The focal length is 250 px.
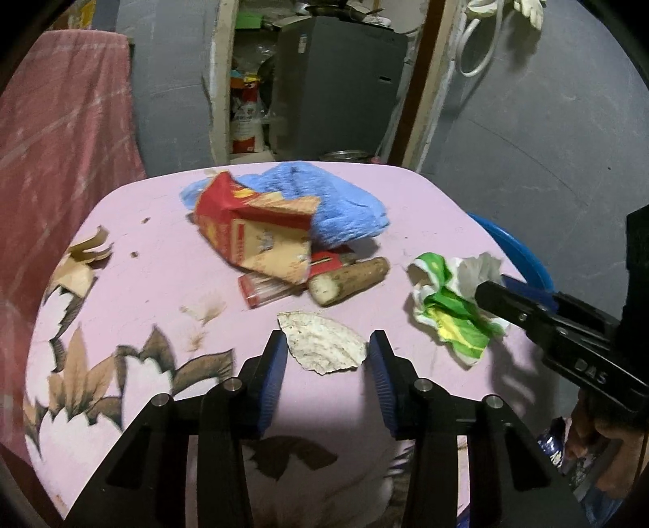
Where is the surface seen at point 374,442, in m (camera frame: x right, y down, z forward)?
(0.022, 0.078, 0.095)

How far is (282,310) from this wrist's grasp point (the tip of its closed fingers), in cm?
3.1

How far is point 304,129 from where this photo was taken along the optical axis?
962mm

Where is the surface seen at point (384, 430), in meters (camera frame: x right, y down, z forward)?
(0.028, 0.075, 0.100)

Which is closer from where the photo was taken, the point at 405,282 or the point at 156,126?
the point at 405,282

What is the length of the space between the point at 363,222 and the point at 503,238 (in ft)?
1.404

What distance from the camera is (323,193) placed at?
15.5cm

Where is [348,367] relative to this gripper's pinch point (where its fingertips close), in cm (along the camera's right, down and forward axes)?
(1.2, 1.3, -1.0)

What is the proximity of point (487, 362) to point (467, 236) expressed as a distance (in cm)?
14.4

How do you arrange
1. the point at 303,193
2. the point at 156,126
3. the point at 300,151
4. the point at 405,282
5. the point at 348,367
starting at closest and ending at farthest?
1. the point at 348,367
2. the point at 303,193
3. the point at 405,282
4. the point at 156,126
5. the point at 300,151

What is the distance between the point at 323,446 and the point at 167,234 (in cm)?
18.6

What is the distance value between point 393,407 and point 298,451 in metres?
0.053

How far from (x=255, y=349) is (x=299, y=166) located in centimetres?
11.6

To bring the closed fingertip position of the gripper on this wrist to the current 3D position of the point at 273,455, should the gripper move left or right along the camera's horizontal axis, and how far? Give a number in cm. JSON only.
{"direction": "left", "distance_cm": 2.3}

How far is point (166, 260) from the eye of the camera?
15.4cm

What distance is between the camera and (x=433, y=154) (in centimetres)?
84.8

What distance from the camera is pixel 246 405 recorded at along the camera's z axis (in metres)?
0.067

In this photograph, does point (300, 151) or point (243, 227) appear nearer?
point (243, 227)

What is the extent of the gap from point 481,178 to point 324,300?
0.873m

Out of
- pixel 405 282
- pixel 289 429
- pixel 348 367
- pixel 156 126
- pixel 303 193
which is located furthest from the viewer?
pixel 156 126

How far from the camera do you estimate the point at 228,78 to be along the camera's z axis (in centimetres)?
45.9

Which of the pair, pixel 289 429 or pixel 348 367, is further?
pixel 348 367

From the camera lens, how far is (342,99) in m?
0.907

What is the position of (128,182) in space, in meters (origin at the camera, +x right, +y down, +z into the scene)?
(-0.395, -0.181, 0.356)

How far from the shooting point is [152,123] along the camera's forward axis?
428 millimetres

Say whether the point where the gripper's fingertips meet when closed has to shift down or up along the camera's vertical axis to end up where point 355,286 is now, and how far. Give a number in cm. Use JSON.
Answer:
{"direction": "up", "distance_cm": 2.7}

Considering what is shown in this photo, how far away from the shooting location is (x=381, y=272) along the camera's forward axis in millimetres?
161
